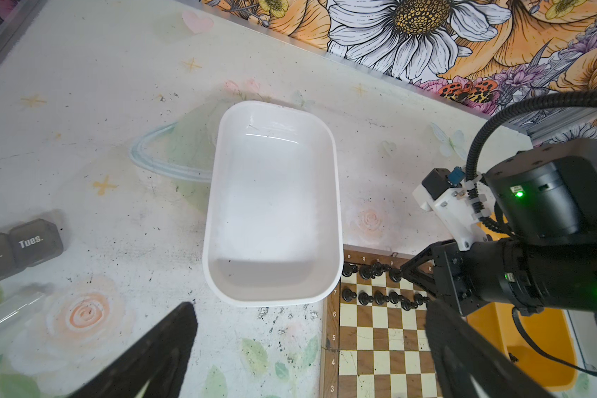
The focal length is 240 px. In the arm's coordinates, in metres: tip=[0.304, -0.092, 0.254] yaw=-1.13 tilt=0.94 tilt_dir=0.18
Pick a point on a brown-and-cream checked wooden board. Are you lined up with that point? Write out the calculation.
Brown-and-cream checked wooden board: at (376, 355)
Spot straight below the gripper: (252, 306)
Error right in the picture ≈ 0.177 m
Error up in the picture ≈ -0.060 m
Picture right, in the arm's axes = (cos(yaw), sin(yaw)) = (cos(-1.13), sin(-1.13)) = (0.427, -0.904)
Picture up, in the arm's axes = (-sin(yaw), cos(yaw)) = (0.904, 0.427)
Move = error right · picture right + error up · picture up = 0.177 · (0.427, -0.904) + (-0.060) · (0.904, 0.427) = (0.021, -0.186) m
Goal = tip + move = (0.304, -0.092) + (0.021, -0.186) = (0.325, -0.278) m
Length of the move = √(0.021² + (-0.186)²) = 0.187 m
Lined up (within 0.02 m)? 0.187 ≥ 0.02, so no
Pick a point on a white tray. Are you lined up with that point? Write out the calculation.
White tray: at (273, 236)
Spot straight below the gripper: (252, 306)
Error right in the picture ≈ 0.029 m
Error up in the picture ≈ 0.081 m
Picture right, in the arm's axes = (cos(yaw), sin(yaw)) = (cos(-1.13), sin(-1.13)) = (0.427, -0.904)
Picture up, in the arm's axes = (-sin(yaw), cos(yaw)) = (0.904, 0.427)
Move = error right · picture right + error up · picture up = 0.029 · (0.427, -0.904) + 0.081 · (0.904, 0.427) = (0.086, 0.008) m
Goal = tip + move = (0.304, -0.092) + (0.086, 0.008) = (0.390, -0.084) m
Length of the move = √(0.086² + 0.008²) = 0.086 m
Lined up (within 0.02 m)? 0.086 ≥ 0.02, so no
